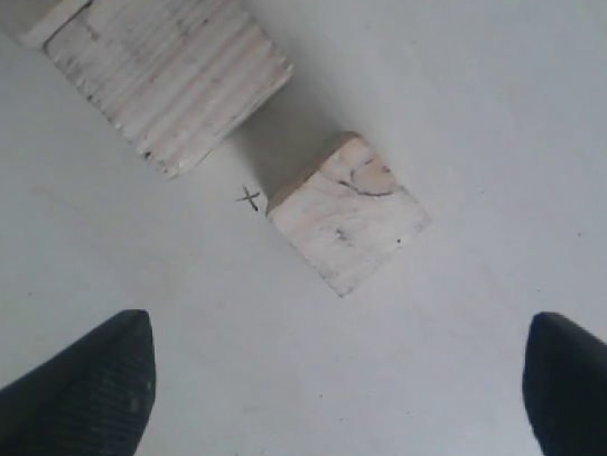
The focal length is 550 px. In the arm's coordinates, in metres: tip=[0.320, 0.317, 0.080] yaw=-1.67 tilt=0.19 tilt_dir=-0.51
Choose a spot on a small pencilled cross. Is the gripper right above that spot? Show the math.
Small pencilled cross: at (248, 197)
Spot straight below the gripper: (320, 263)
Error right in the picture ≈ -0.026 m
Error up in the picture ≈ 0.015 m
Picture right, in the arm's axes = (cos(yaw), sin(yaw)) = (cos(-1.67), sin(-1.67)) = (-0.099, -0.995)
Picture up, in the arm's axes = (-sin(yaw), cos(yaw)) = (0.995, -0.099)
Move = error right × picture right + error up × picture up = -0.026 × (-0.099, -0.995) + 0.015 × (0.995, -0.099) = (0.017, 0.024) m
Goal = tip + move = (0.320, 0.317) + (0.017, 0.024) = (0.337, 0.341) m
Distance to move = √(0.017² + 0.024²) = 0.029 m
Lined up (within 0.02 m)? 0.029 ≥ 0.02, so no
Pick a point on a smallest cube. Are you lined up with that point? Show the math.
Smallest cube: at (348, 210)
Spot straight below the gripper: (320, 263)
Error right in the picture ≈ 0.008 m
Error up in the picture ≈ 0.017 m
Picture right, in the arm's axes = (cos(yaw), sin(yaw)) = (cos(-1.67), sin(-1.67)) = (-0.099, -0.995)
Picture up, in the arm's axes = (-sin(yaw), cos(yaw)) = (0.995, -0.099)
Move = error right × picture right + error up × picture up = 0.008 × (-0.099, -0.995) + 0.017 × (0.995, -0.099) = (0.016, -0.010) m
Goal = tip + move = (0.320, 0.317) + (0.016, -0.010) = (0.336, 0.307) m
Distance to move = √(0.016² + (-0.010)²) = 0.019 m
Lined up (within 0.02 m)? 0.019 < 0.02, so yes
